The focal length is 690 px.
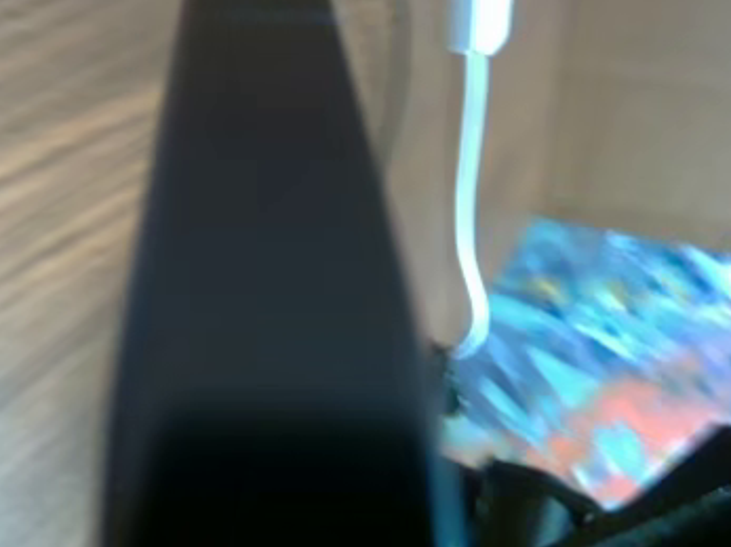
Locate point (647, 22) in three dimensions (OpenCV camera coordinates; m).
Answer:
(0.322, -0.293, 0.849)

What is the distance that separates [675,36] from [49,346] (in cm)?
82.6

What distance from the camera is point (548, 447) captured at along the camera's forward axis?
1.241 meters

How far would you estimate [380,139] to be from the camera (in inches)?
17.88

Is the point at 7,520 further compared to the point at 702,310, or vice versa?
the point at 702,310

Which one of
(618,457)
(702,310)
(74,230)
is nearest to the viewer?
(74,230)

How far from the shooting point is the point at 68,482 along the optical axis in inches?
10.07

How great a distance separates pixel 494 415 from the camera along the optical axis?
4.126ft

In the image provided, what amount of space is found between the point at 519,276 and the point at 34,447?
0.927 m

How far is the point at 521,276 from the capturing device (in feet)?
3.577

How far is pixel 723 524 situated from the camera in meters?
0.222

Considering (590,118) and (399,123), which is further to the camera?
(590,118)

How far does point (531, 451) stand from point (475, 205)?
704 mm

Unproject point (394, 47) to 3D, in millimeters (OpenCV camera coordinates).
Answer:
(17, -143, 439)

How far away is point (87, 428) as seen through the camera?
0.259m

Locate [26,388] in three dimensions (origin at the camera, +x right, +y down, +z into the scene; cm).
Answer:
(-11.9, 4.0, 22.5)

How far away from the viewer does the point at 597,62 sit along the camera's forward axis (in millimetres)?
891

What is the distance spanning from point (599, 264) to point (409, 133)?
61.3 centimetres

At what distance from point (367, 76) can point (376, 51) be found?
0.058 ft

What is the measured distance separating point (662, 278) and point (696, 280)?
0.039 metres

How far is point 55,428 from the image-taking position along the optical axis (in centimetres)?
24.3

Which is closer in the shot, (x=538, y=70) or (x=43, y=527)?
(x=43, y=527)

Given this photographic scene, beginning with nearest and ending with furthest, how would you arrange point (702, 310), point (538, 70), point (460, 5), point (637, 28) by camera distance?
point (460, 5), point (538, 70), point (637, 28), point (702, 310)
